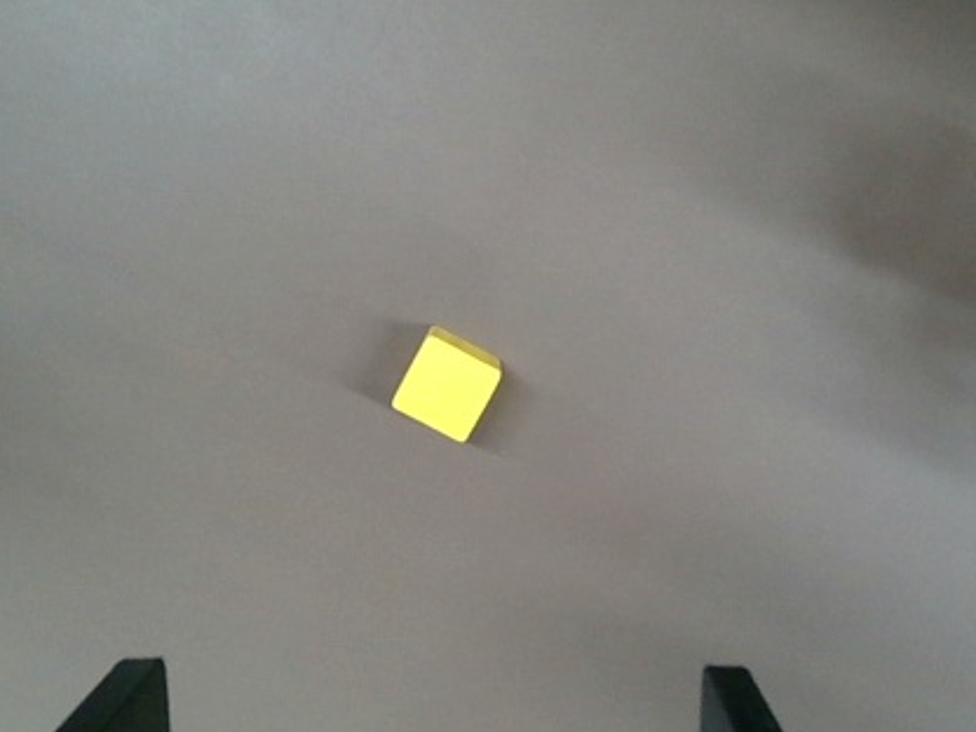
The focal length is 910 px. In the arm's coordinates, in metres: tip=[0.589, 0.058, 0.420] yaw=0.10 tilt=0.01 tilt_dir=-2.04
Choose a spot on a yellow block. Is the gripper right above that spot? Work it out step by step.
Yellow block: pixel (453, 376)
Where the gripper would land: (481, 382)
Error right in the picture ~ -0.016 m
Error up in the picture ~ 0.004 m
Picture right, in the arm's axes = (cos(yaw), sin(yaw)) = (cos(0.10), sin(0.10)) = (0.995, 0.100)
Picture up, in the arm's axes = (-sin(yaw), cos(yaw)) = (-0.100, 0.995)
Move = error right * picture right + error up * picture up = -0.016 * (0.995, 0.100) + 0.004 * (-0.100, 0.995) = (-0.016, 0.002) m
Target = tip + move = (0.589, 0.058) + (-0.016, 0.002) = (0.573, 0.060) m
Length of the move = sqrt((-0.016)**2 + 0.002**2) = 0.016 m
Lined up (within 0.02 m)? 0.016 < 0.02, so yes
